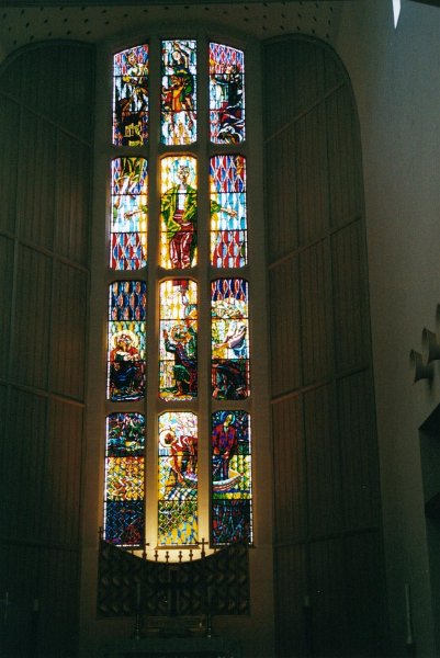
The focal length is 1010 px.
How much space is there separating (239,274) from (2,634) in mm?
6148

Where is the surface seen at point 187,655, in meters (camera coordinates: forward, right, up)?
(12.60, -0.41, -4.06)

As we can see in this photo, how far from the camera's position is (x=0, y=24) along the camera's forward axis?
573 inches

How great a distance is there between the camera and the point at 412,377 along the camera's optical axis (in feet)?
35.3

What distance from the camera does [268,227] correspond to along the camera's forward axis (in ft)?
50.3

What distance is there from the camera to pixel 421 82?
389 inches

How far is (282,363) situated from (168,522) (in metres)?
2.78

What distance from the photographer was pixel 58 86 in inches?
611

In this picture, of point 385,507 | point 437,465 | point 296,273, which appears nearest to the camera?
point 437,465

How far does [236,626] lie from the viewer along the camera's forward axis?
13586mm

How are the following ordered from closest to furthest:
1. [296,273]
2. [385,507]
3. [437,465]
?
1. [437,465]
2. [385,507]
3. [296,273]

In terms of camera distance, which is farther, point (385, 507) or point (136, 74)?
point (136, 74)

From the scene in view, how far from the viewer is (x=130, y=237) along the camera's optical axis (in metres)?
15.6

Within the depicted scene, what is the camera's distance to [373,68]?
1298 centimetres

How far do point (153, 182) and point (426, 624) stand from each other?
320 inches

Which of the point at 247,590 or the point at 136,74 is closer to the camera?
the point at 247,590

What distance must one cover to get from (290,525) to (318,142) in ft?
18.1

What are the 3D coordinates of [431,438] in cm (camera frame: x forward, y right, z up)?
(1052, 220, -113)

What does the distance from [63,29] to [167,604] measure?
8.71 metres

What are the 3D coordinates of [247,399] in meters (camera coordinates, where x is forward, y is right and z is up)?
(14.74, 0.40, -1.03)

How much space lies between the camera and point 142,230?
15.7 metres

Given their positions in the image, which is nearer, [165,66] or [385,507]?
[385,507]

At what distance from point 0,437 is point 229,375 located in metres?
3.59
